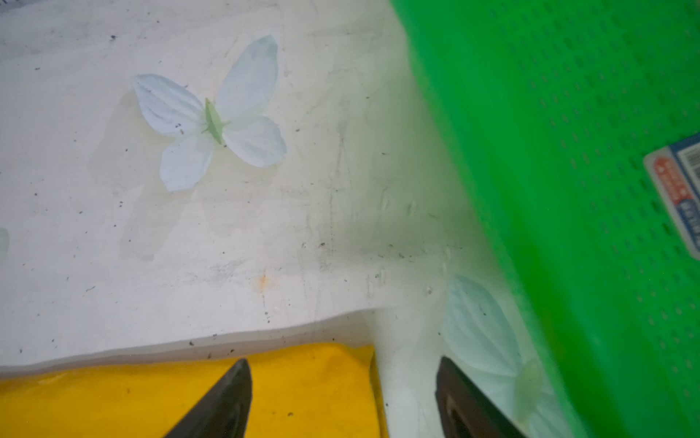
The yellow cloth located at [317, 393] sits 59 mm from the gripper's fingertips.
Seen from the wrist camera, the green basket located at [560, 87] is offset from the fingertips by 120 mm to the right.
The depth at the green basket is 133 mm.
Seen from the hand camera, aiming at the green basket calls for a shift up.
